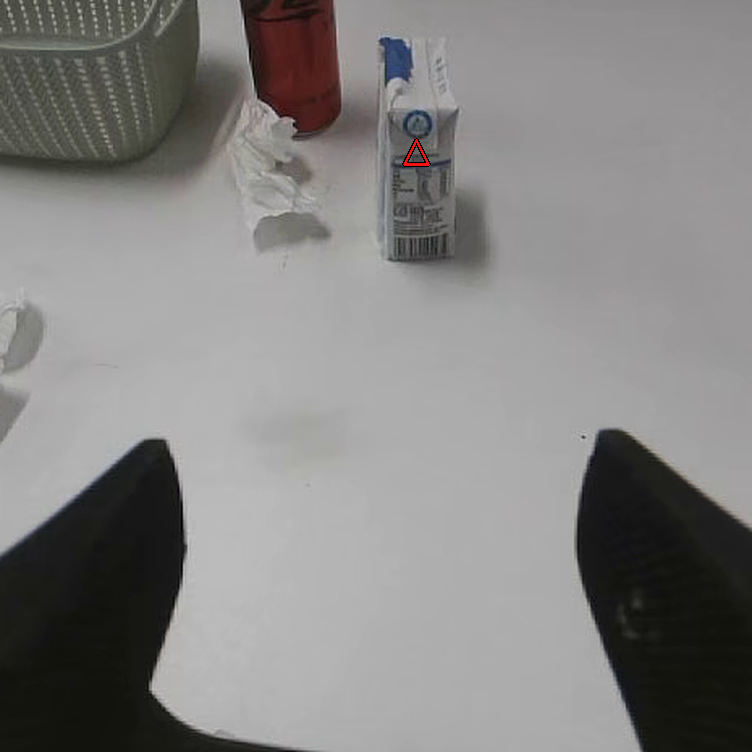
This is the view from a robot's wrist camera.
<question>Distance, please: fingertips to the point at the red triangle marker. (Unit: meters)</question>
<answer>0.299 m.</answer>
